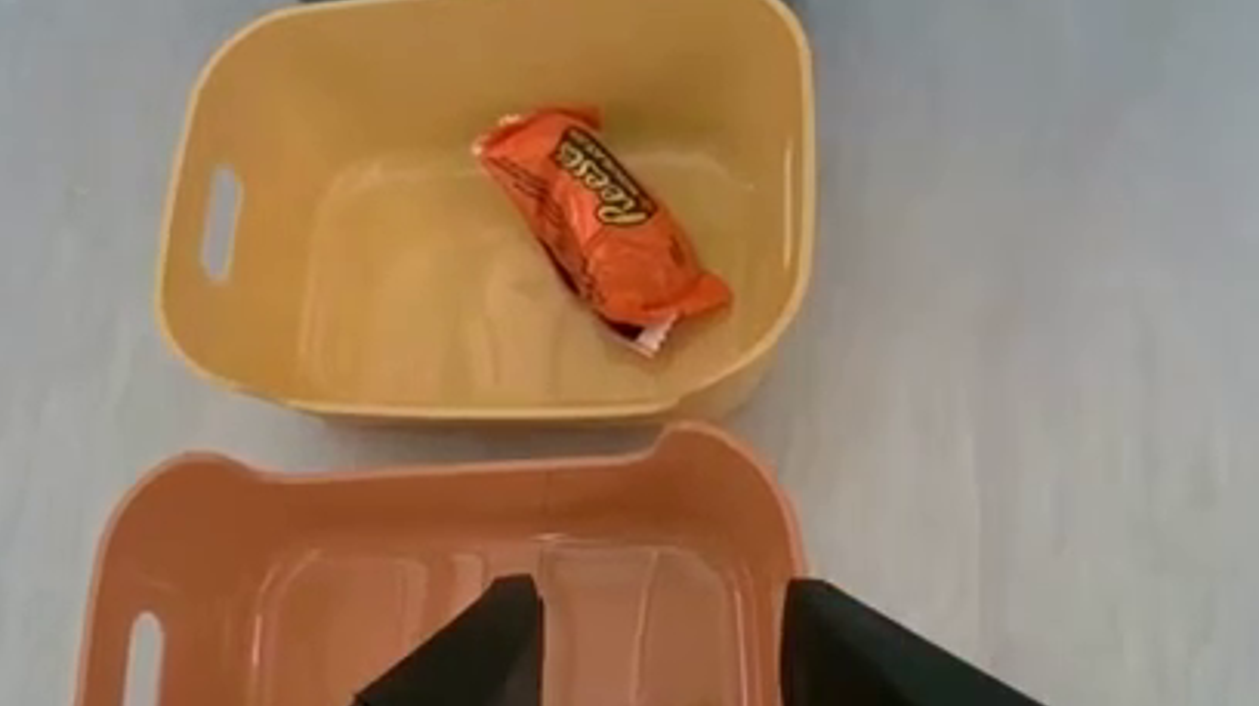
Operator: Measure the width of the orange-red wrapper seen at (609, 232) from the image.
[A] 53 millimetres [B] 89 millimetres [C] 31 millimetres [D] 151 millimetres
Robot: C
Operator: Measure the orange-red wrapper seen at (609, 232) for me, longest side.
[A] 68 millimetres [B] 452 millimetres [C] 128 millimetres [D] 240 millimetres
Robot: A
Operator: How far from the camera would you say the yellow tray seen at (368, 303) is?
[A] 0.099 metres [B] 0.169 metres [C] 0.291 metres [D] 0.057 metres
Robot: C
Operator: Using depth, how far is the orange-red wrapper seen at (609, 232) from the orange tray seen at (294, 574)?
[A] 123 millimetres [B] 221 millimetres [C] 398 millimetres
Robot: A
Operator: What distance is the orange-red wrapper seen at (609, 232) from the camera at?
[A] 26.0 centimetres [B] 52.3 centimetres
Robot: A
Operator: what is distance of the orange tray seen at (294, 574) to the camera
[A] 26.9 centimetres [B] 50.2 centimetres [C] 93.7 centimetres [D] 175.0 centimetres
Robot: A
